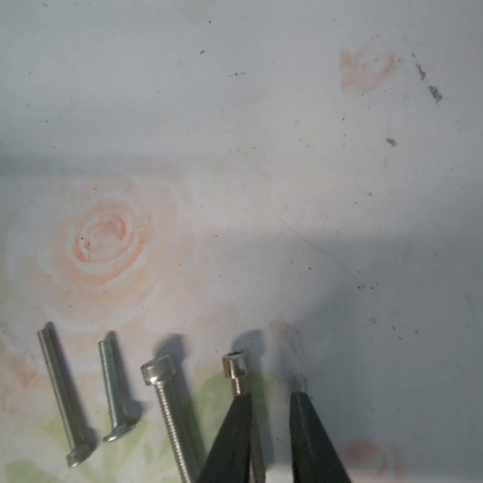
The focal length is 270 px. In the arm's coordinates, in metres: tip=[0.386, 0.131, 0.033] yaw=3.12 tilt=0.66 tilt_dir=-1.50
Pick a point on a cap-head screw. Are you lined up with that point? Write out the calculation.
Cap-head screw: pixel (236, 372)
Where the gripper would land, going straight down: (269, 387)
Error right in the image ≈ -0.013 m
Error up in the image ≈ 0.007 m
Image right, in the arm's axes = (cos(yaw), sin(yaw)) = (cos(3.12), sin(3.12)) = (-1.000, 0.022)
Image up, in the arm's axes = (-sin(yaw), cos(yaw)) = (-0.022, -1.000)
Move = error right × image right + error up × image up = -0.013 × (-1.000, 0.022) + 0.007 × (-0.022, -1.000) = (0.013, -0.007) m
New position = tip + move = (0.386, 0.131) + (0.013, -0.007) = (0.399, 0.124) m
Distance to move = √(0.013² + (-0.007)²) = 0.015 m
Lined up (within 0.02 m)? 0.015 < 0.02, so yes
